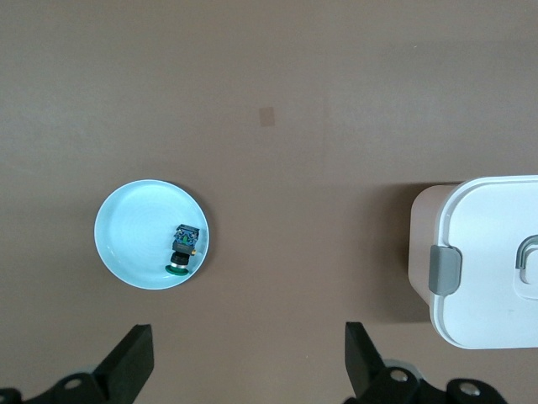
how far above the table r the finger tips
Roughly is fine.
39 centimeters
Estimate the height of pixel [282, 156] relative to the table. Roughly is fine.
0 centimeters
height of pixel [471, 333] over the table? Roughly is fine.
15 centimeters
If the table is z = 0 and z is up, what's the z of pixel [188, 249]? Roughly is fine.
3 centimeters
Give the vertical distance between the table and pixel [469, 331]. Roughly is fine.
15 centimeters
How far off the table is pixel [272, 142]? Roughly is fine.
0 centimeters
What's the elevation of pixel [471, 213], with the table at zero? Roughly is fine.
15 centimeters
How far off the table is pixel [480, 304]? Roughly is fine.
15 centimeters
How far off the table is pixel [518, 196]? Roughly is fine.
15 centimeters
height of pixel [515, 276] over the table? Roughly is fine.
15 centimeters
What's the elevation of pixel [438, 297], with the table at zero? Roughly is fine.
15 centimeters
